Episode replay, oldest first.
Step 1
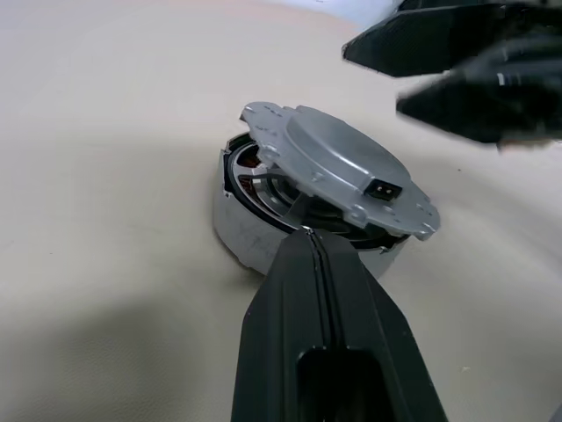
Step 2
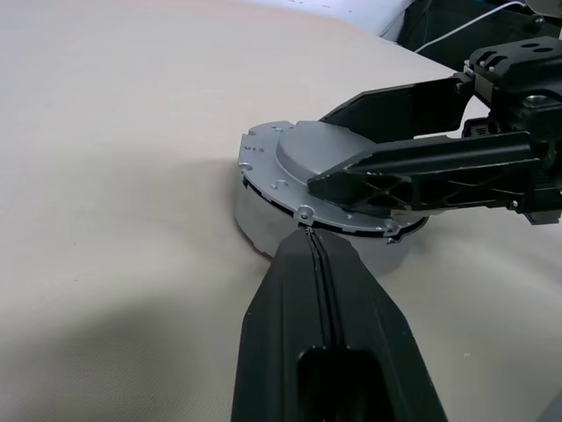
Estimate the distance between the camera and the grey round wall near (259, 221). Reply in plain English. The grey round wall near (259, 221) sits 14.5 centimetres from the camera.
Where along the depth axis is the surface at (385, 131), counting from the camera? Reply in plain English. The surface at (385, 131) is at a depth of 17.4 centimetres.
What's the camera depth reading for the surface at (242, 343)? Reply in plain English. The camera sees the surface at (242, 343) at a depth of 6.3 centimetres.
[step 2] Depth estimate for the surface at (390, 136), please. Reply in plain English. The depth at the surface at (390, 136) is 17.5 centimetres.
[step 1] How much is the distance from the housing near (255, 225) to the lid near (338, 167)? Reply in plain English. The straight-line distance between the housing near (255, 225) and the lid near (338, 167) is 3.6 centimetres.
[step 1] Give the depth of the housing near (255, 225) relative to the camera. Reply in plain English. Seen from the camera, the housing near (255, 225) lies at a depth of 12.7 centimetres.
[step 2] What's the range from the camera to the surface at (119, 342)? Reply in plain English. From where the picture was taken, the surface at (119, 342) is about 11.5 centimetres away.
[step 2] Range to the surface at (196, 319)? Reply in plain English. The surface at (196, 319) appears at a camera distance of 12.8 centimetres.
